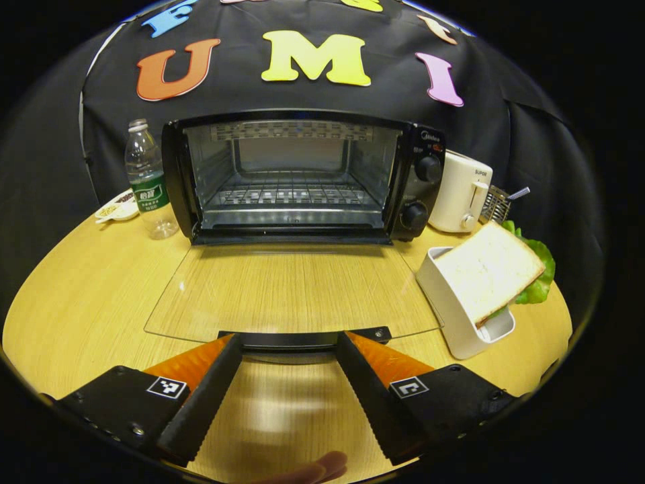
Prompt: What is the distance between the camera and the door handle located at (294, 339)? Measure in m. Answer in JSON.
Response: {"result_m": 0.146}

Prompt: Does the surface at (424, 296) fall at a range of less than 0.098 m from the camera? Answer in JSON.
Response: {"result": false}

